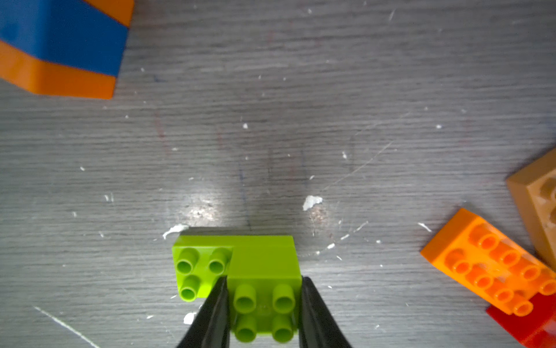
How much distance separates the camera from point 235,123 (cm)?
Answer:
8.7 cm
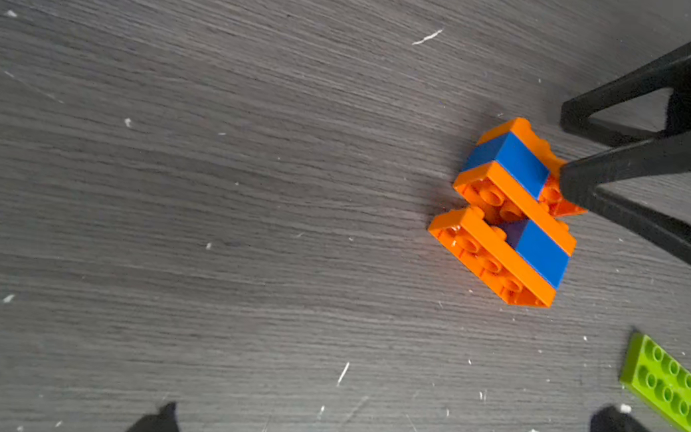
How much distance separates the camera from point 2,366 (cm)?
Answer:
16.5 cm
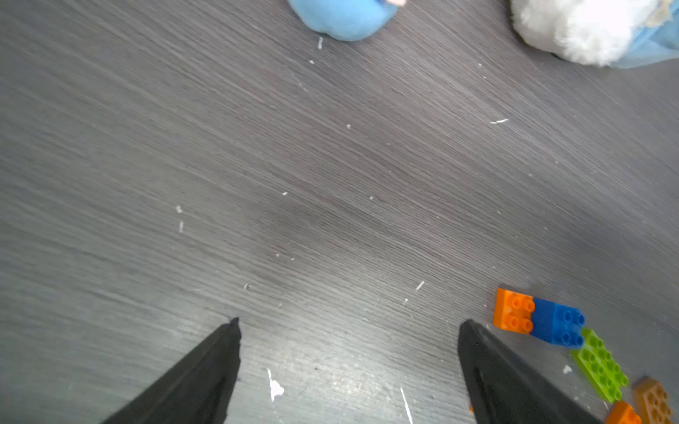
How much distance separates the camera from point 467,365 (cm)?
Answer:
9.2 cm
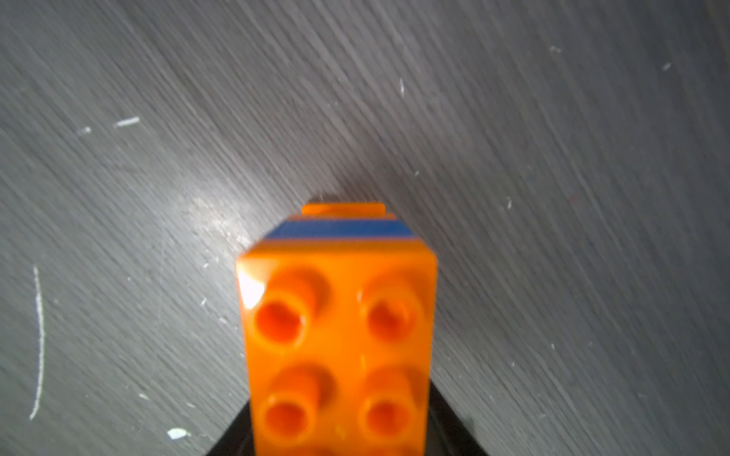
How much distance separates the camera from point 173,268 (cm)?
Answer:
10.9 cm
